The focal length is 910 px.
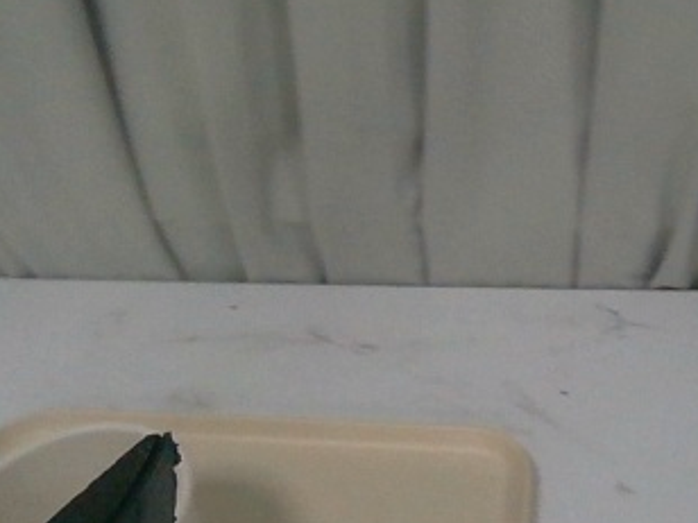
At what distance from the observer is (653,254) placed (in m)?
0.563

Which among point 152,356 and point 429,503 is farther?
point 152,356

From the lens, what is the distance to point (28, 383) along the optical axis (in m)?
0.587

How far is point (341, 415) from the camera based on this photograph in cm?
52.4

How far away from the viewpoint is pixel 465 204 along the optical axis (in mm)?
560

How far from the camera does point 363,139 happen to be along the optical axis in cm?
53.6

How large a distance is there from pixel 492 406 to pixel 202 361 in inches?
7.42

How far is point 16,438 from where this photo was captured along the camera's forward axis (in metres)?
0.535

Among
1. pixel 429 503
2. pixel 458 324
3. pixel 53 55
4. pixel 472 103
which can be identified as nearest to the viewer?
pixel 429 503

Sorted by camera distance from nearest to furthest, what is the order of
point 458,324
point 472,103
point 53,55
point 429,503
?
point 429,503
point 472,103
point 53,55
point 458,324

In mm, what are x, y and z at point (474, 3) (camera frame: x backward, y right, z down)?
(-469, 67, -137)

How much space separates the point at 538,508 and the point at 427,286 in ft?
0.686

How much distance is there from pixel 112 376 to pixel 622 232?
0.332m

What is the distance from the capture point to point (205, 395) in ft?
1.822

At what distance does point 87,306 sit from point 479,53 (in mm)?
338

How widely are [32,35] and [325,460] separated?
296 mm

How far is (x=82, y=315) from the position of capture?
644 mm

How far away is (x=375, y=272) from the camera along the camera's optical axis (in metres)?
0.621

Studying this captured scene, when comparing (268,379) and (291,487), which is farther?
(268,379)

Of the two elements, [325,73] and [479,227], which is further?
[479,227]

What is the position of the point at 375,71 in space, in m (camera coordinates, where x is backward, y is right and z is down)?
(-0.503, 0.015, -0.107)

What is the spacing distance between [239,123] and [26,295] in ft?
0.788

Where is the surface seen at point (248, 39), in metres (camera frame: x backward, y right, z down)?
(-0.507, -0.055, -0.124)
